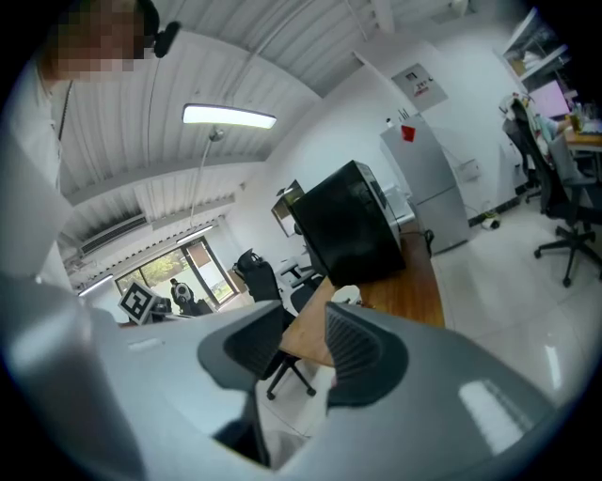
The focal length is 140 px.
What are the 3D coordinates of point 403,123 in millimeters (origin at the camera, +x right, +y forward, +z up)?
(1005, 1002, 1103)

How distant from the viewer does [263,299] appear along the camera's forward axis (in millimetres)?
1118

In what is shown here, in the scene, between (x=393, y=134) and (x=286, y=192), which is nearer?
(x=393, y=134)

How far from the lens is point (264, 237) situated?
12.154 feet

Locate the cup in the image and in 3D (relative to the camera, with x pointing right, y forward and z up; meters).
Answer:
(347,296), at (0.170, 0.495, -0.235)

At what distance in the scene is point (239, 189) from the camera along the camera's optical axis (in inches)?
142.40

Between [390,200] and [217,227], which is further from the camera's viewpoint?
[217,227]

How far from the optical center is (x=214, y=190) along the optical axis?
118.49 inches

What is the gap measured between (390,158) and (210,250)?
17.886 ft

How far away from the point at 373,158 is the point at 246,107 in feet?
6.188

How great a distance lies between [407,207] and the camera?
3.263 feet

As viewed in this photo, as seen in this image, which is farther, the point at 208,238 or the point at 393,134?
the point at 208,238

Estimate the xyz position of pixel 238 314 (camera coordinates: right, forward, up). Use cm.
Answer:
(-4.0, 7.7, -5.0)

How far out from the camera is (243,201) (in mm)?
3693

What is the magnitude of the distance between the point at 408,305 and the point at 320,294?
460mm

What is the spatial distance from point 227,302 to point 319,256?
4.820m

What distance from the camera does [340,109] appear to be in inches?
66.48

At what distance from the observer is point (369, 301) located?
48.5 cm
